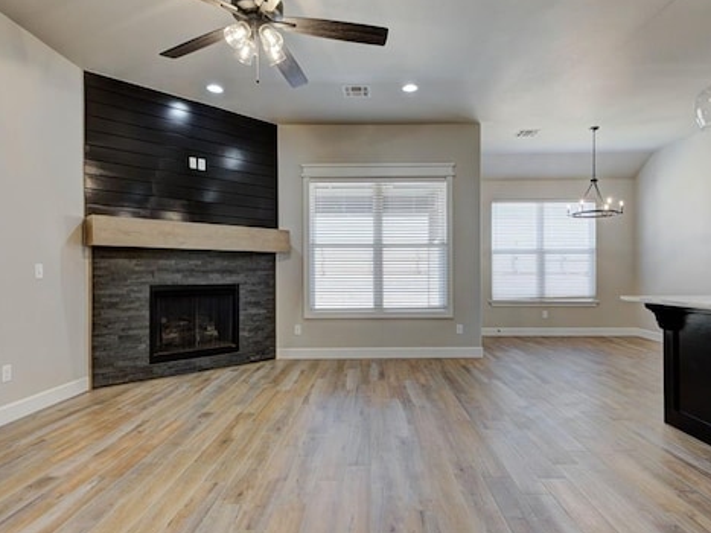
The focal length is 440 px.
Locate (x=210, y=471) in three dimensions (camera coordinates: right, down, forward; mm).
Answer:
(-807, 1151, 2458)

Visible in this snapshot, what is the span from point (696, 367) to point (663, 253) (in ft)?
16.4

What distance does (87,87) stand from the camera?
433 centimetres

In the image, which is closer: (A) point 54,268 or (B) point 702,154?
(A) point 54,268

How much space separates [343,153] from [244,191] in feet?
4.46

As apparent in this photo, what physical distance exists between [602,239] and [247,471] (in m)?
7.58

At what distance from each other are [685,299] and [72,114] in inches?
207

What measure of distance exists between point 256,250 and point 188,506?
357 centimetres

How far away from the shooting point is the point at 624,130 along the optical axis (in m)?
6.12

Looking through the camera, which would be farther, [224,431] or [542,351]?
[542,351]

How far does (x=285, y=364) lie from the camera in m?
5.34

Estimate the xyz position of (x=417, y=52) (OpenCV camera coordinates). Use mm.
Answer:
(546, -1841, 3854)

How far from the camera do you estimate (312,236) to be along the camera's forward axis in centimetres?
580

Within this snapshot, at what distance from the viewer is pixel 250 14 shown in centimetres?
255

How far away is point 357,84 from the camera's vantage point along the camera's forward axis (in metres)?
4.51

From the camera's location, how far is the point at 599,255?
7.83m

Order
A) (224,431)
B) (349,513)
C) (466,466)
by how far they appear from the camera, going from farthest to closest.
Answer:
(224,431) > (466,466) > (349,513)

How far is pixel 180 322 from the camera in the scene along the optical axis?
5.04m

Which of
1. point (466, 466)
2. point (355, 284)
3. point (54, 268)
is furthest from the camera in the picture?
point (355, 284)

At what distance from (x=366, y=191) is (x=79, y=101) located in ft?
10.4

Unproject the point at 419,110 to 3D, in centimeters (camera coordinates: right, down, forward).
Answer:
(76, -183, 522)

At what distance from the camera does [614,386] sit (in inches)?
167

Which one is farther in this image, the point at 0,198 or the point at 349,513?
the point at 0,198
